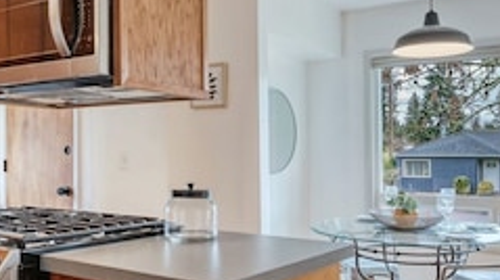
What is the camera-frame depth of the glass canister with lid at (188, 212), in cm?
197.1
